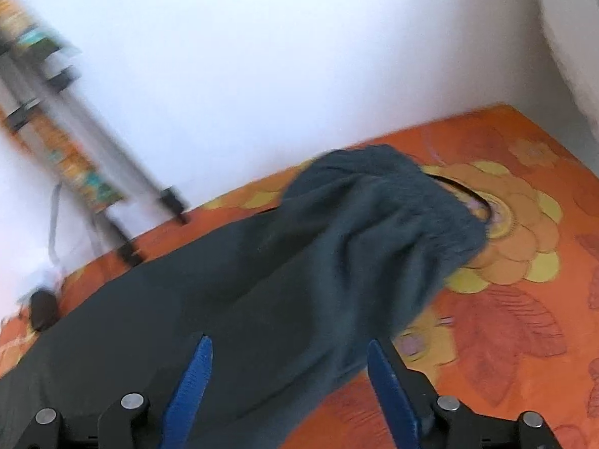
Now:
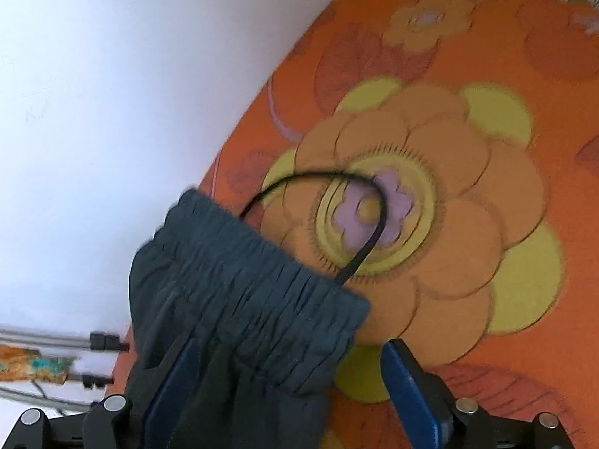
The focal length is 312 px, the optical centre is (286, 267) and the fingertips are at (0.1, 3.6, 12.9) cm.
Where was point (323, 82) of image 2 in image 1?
[466, 145]
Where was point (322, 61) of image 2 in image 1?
[468, 135]
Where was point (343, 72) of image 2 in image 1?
[480, 148]
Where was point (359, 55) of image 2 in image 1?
[491, 146]
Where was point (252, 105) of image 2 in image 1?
[408, 130]
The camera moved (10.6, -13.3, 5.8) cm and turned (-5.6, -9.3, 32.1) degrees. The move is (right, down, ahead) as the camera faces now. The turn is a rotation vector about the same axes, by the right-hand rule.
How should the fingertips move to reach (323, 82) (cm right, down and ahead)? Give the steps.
Match in image 1: (466, 145)
Lens distortion: too large to triangulate
Depth by eye ~ 17.4 cm
Right of the camera ~ 2.4 cm
Down from the camera ~ -11.9 cm
From the fingertips = (right, down, depth) - fingertips = (2.4, -11.9, 17.4) - (0.1, 3.6, 12.9) = (2.3, -15.5, 4.5) cm
Between the fingers? no
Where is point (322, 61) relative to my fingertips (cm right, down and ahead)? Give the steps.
Match in image 1: (468, 135)
Lens distortion: too large to triangulate
Depth by eye ~ 17.8 cm
Right of the camera ~ 2.5 cm
Down from the camera ~ -14.1 cm
From the fingertips = (right, down, depth) - fingertips = (2.5, -14.1, 17.8) - (0.1, 3.6, 12.9) = (2.4, -17.7, 4.9) cm
Between the fingers? no
